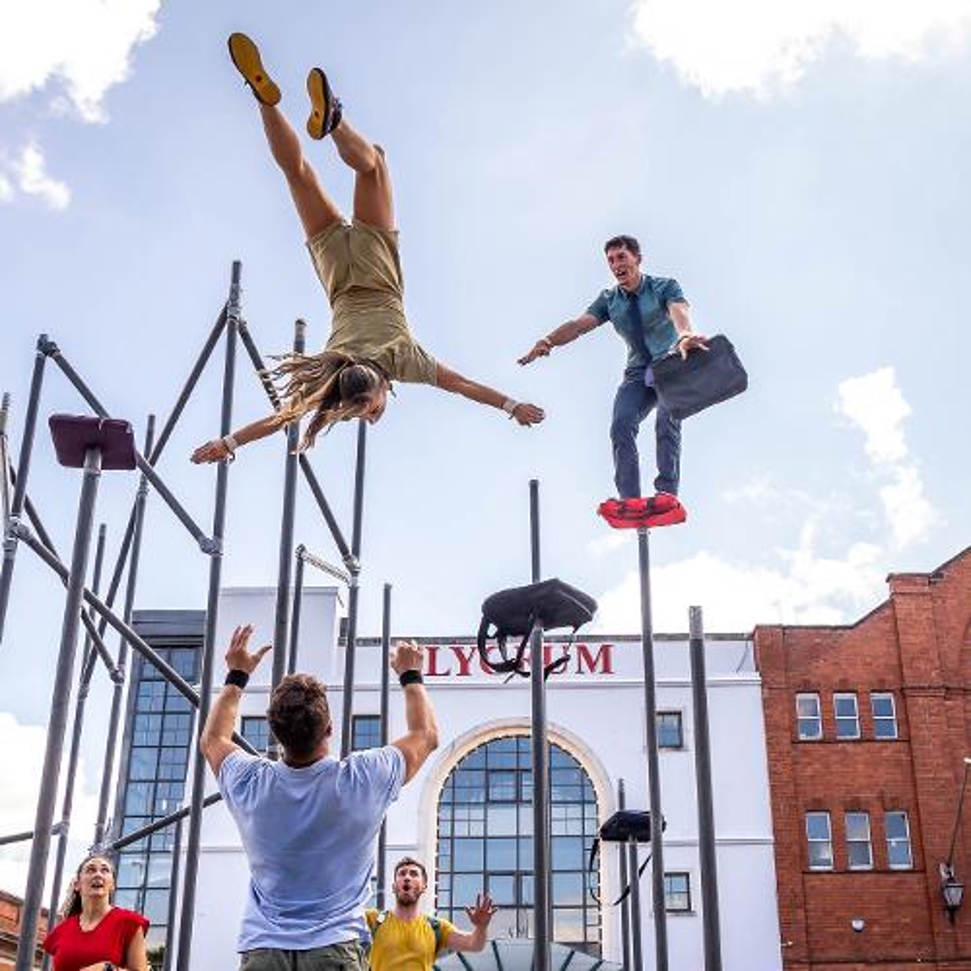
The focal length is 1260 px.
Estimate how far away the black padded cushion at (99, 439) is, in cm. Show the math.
Endpoints: (51, 439), (135, 444)
True size ≈ 31.5 cm
Apparent size = √((135 - 51)² + (444 - 439)²) = 84 px
Distance = focal length × true size / apparent size = 1260 × 31.5 / 84 = 472.5 cm
